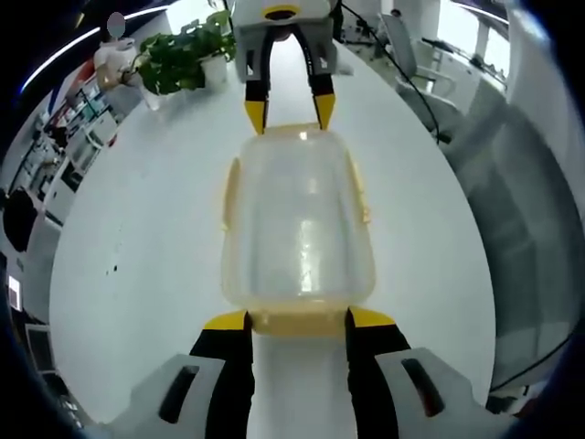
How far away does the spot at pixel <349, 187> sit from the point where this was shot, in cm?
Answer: 23.1 cm or so.
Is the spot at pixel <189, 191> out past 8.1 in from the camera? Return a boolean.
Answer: True
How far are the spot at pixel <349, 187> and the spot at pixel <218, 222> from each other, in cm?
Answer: I get 17.2 cm.
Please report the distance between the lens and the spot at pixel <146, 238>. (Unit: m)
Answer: Approximately 0.236 m.
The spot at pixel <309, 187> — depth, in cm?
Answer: Roughly 23.3 cm.
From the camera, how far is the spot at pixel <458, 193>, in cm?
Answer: 22.7 cm from the camera.
